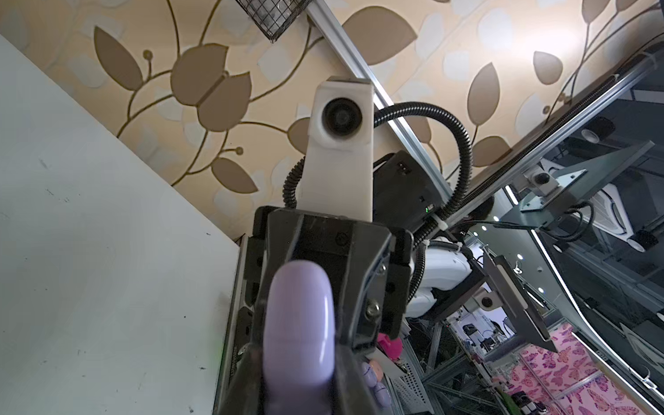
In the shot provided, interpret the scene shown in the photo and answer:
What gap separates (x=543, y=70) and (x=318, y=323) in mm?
768

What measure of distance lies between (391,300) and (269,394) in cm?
12.3

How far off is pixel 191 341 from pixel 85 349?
0.126 meters

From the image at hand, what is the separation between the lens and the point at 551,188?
2.221 ft

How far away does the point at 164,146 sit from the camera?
569mm

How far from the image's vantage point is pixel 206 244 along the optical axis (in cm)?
52.0

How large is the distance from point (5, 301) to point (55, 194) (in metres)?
0.141

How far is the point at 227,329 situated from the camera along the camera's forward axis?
43.8 centimetres

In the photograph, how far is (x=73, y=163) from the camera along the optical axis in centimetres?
36.8

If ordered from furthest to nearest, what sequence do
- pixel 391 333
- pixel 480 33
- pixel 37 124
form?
pixel 480 33 → pixel 37 124 → pixel 391 333

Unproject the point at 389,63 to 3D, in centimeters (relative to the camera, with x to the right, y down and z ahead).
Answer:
(10.8, -26.3, 58.2)

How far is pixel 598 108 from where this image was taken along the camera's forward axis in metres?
0.677

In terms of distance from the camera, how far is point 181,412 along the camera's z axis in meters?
0.303

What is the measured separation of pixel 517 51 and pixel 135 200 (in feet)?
2.467

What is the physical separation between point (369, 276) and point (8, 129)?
46.2cm

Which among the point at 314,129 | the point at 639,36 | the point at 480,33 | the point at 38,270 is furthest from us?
the point at 639,36

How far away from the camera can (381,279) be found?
0.562 ft

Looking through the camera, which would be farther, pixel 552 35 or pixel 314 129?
pixel 552 35

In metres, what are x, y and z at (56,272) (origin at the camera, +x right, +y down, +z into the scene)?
(-0.280, 0.062, 0.273)

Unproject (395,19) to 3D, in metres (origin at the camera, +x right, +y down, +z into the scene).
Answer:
(0.114, -0.326, 0.552)

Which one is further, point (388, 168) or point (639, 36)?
point (639, 36)

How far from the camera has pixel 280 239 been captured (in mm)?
148

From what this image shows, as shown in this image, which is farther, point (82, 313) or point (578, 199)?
point (578, 199)
